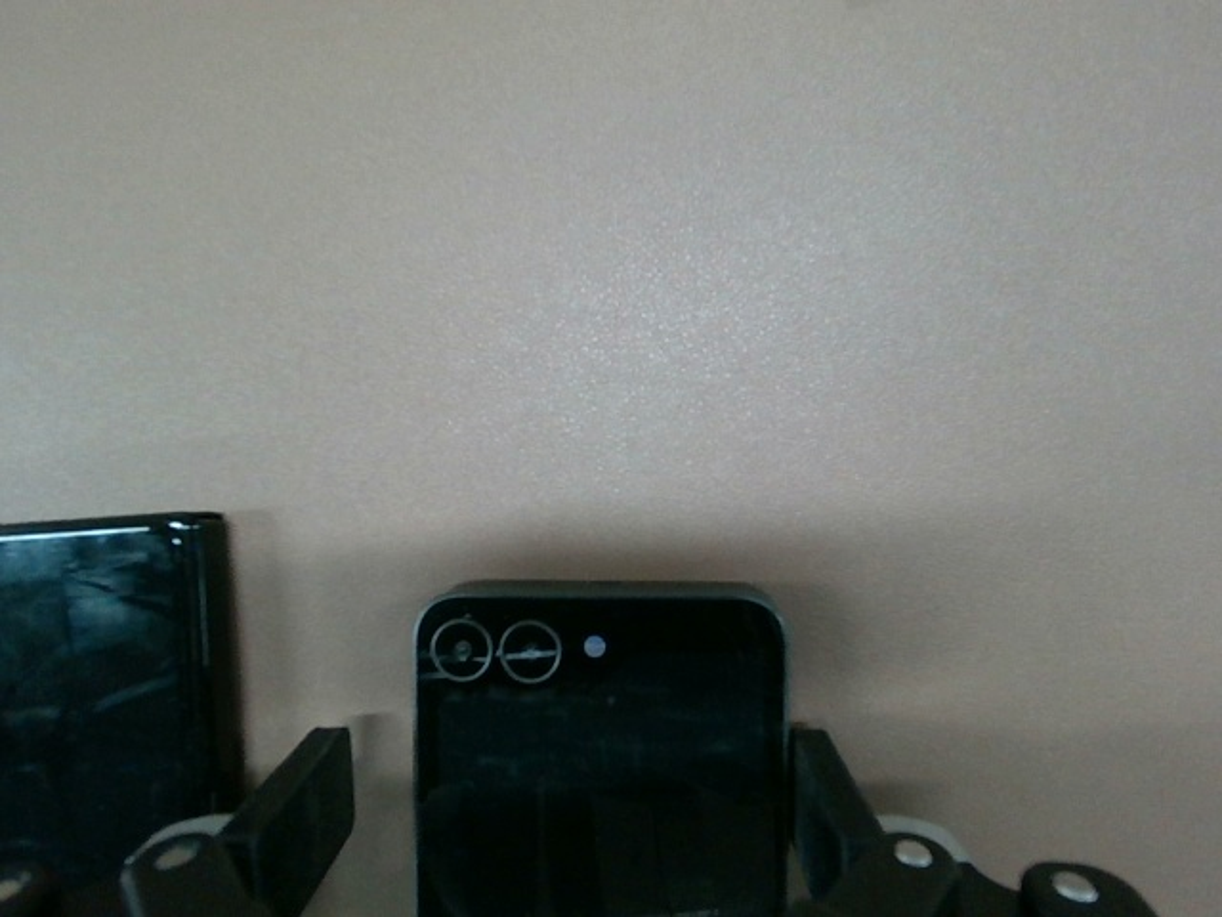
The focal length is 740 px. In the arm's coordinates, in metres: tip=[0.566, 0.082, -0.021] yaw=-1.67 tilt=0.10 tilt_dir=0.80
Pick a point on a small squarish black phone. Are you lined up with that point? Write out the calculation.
Small squarish black phone: pixel (602, 738)
Where the gripper would land: (570, 746)
Offset right in the picture ≈ 0.011 m
Offset up in the picture ≈ 0.015 m
Picture right, in the arm's axes = (cos(yaw), sin(yaw)) = (cos(-1.67), sin(-1.67)) = (-0.099, -0.995)
Picture up, in the arm's axes = (-sin(yaw), cos(yaw)) = (0.995, -0.099)
Move = offset right · picture right + offset up · picture up = 0.011 · (-0.099, -0.995) + 0.015 · (0.995, -0.099) = (0.014, -0.012) m
New position = tip + move = (0.566, 0.082) + (0.014, -0.012) = (0.580, 0.070) m
Distance to move = √(0.014² + (-0.012)²) = 0.018 m
Lined up (within 0.02 m)? 0.018 < 0.02, so yes
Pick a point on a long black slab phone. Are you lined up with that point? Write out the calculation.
Long black slab phone: pixel (105, 700)
Where the gripper would land: (570, 746)
Offset right in the picture ≈ -0.092 m
Offset up in the picture ≈ 0.017 m
Picture right, in the arm's axes = (cos(yaw), sin(yaw)) = (cos(-1.67), sin(-1.67)) = (-0.099, -0.995)
Picture up, in the arm's axes = (-sin(yaw), cos(yaw)) = (0.995, -0.099)
Move = offset right · picture right + offset up · picture up = -0.092 · (-0.099, -0.995) + 0.017 · (0.995, -0.099) = (0.026, 0.090) m
New position = tip + move = (0.566, 0.082) + (0.026, 0.090) = (0.592, 0.172) m
Distance to move = √(0.026² + 0.090²) = 0.094 m
Lined up (within 0.02 m)? 0.094 ≥ 0.02, so no
